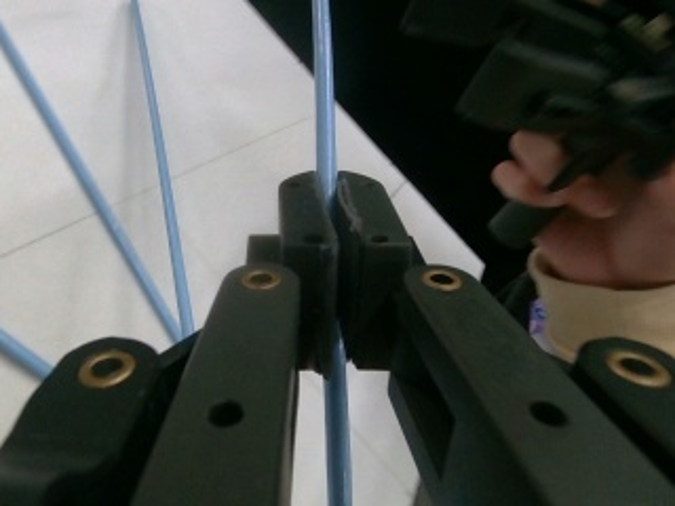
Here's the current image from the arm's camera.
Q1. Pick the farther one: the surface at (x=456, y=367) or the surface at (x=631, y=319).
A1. the surface at (x=631, y=319)

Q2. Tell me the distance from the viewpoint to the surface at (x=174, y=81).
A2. approximately 27.4 centimeters

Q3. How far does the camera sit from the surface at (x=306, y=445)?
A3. approximately 20.3 centimeters

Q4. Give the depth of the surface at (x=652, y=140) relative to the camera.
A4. approximately 15.4 centimeters

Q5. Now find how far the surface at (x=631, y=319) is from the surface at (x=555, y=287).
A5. approximately 3.5 centimeters

